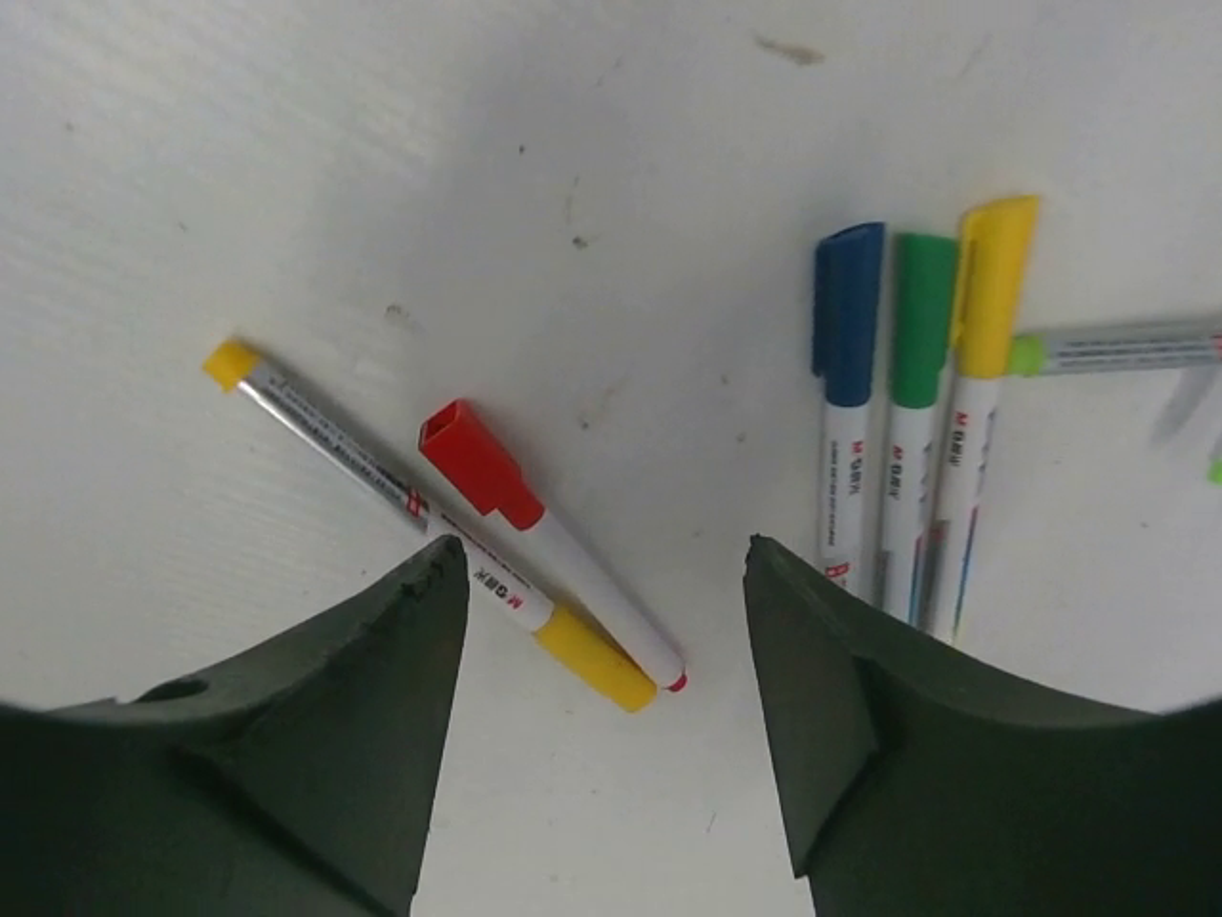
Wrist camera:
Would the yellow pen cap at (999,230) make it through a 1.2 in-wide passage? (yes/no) Yes.
